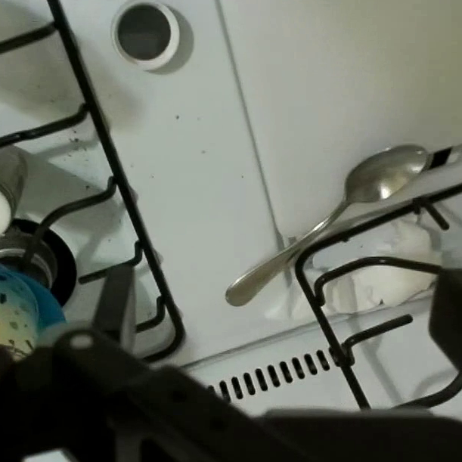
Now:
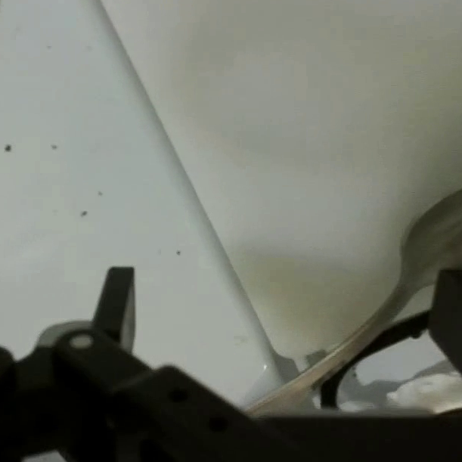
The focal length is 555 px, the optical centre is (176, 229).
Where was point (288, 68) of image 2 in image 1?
[307, 95]
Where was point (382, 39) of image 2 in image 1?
[346, 88]
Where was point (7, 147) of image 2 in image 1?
[177, 117]
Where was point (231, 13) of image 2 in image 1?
[287, 70]
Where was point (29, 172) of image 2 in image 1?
[184, 129]
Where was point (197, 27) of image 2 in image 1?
[272, 74]
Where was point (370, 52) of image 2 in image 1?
[341, 93]
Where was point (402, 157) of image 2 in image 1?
[349, 141]
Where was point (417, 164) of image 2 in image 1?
[356, 145]
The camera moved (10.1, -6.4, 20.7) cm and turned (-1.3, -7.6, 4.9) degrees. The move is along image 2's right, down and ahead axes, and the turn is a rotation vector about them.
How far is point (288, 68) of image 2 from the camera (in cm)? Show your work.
Same point in image 1: (307, 95)
Lens distortion: small
Without the rotation = (307, 95) rotated by (1.3, 7.6, -4.9) degrees = (375, 61)
Parallax in x = 375 − 288 = 87 px
Pixels from centre = 375 − 176 = 199 px
Depth = (focal length × move right − pixels from centre × move ahead) ÷ parallax = (555 × 10.1 − 199 × 20.7) ÷ 87 = (5605.5 − 4119.3) ÷ 87 = 1486.2 ÷ 87 = 17.1 cm
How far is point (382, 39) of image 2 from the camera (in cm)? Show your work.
Same point in image 1: (346, 88)
Lens distortion: small
Without the rotation = (346, 88) rotated by (1.3, 7.6, -4.9) degrees = (418, 49)
Parallax in x = 418 − 382 = 36 px
Pixels from centre = 418 − 176 = 242 px
Depth = (focal length × move right − pixels from centre × move ahead) ÷ parallax = (555 × 10.1 − 242 × 20.7) ÷ 36 = (5605.5 − 5009.4) ÷ 36 = 596.1 ÷ 36 = 16.6 cm
